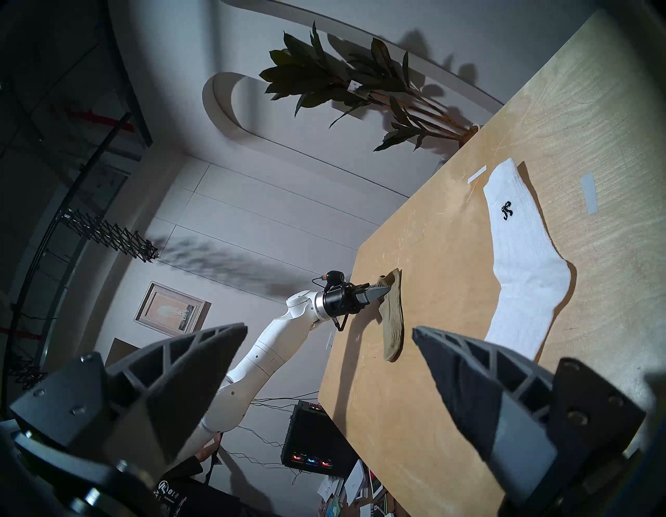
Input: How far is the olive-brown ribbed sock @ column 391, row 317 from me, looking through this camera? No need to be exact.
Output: I'd estimate 52 centimetres.
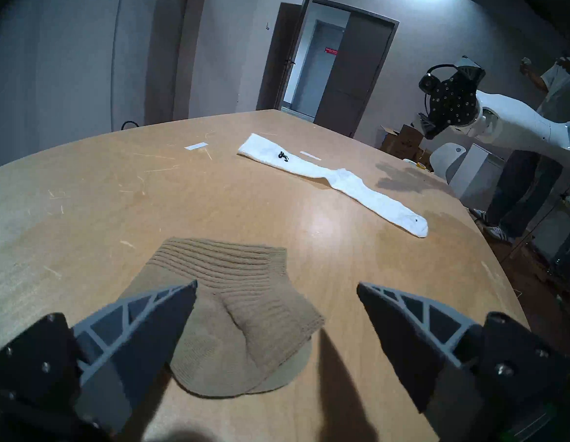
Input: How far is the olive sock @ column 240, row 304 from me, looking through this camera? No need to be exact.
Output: I'd estimate 13 centimetres.
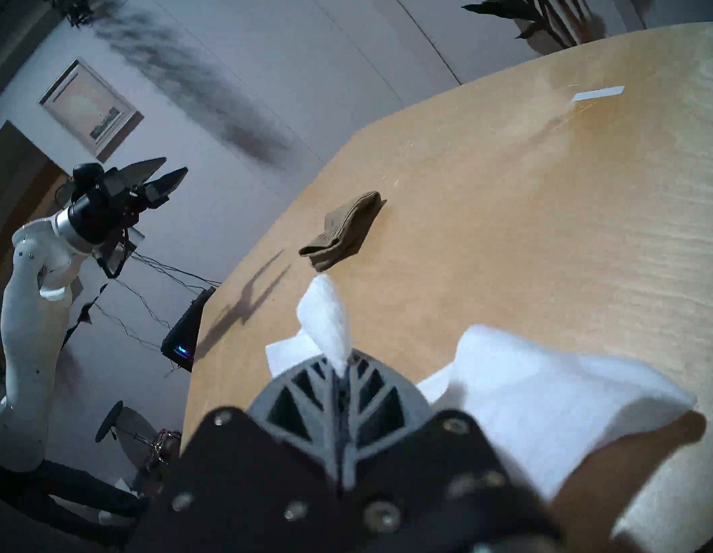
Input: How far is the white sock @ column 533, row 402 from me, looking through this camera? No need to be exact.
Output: I'd estimate 12 centimetres.
